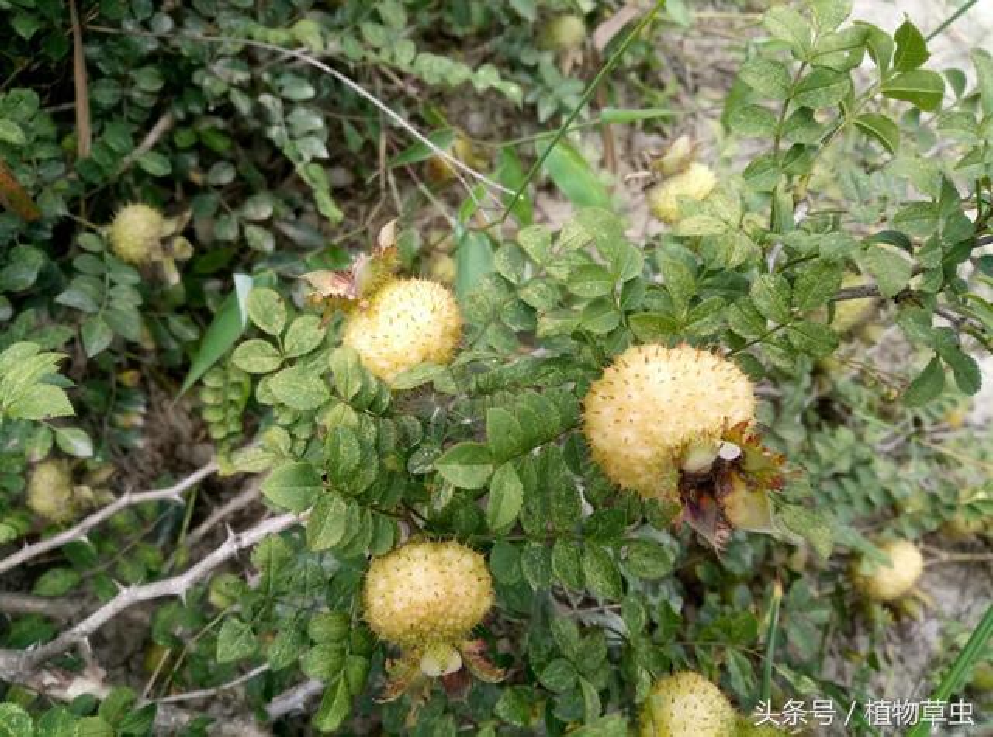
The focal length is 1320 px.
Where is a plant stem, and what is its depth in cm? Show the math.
Location: (770, 644)
Edge pixels: (765, 702), (778, 581)
Size in pixels = √((778 − 765)² + (702 − 581)²) = 122 px
True size ≈ 3.4 cm
Distance = focal length × true size / size in pixels = 1320 × 3.4 / 122 = 36.8 cm
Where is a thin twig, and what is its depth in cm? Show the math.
Location: (331, 73)
Edge pixels: (89, 27), (511, 191)
Size in pixels = √((511 − 89)² + (191 − 27)²) = 453 px
True size ≈ 14.9 cm
Distance = focal length × true size / size in pixels = 1320 × 14.9 / 453 = 43.4 cm
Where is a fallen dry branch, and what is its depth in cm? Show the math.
Location: (214, 689)
Edge pixels: (157, 703), (267, 669)
Size in pixels = √((267 − 157)² + (703 − 669)²) = 115 px
True size ≈ 3.2 cm
Distance = focal length × true size / size in pixels = 1320 × 3.2 / 115 = 36.7 cm
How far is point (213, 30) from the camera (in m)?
0.448
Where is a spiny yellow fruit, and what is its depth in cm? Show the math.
Location: (661, 411)
Edge pixels: (590, 450), (739, 370)
Size in pixels = √((739 − 590)² + (450 − 370)²) = 169 px
True size ≈ 3.8 cm
Distance = focal length × true size / size in pixels = 1320 × 3.8 / 169 = 29.7 cm
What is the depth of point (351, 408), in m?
0.318
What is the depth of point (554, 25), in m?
0.515
